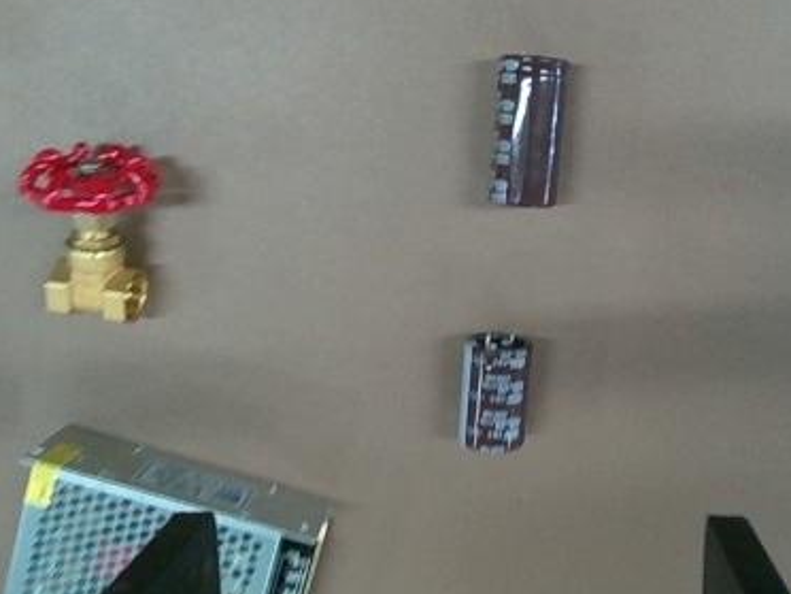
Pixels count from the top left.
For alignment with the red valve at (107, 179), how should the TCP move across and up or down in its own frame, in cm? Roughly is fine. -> Shift 15cm to the left and 7cm up.
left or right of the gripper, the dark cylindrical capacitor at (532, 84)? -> Hmm, right.
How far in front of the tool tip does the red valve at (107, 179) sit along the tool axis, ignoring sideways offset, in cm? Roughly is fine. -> About 17cm along the axis.
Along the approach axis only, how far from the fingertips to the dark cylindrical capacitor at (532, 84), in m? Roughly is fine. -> Around 0.18m to go.
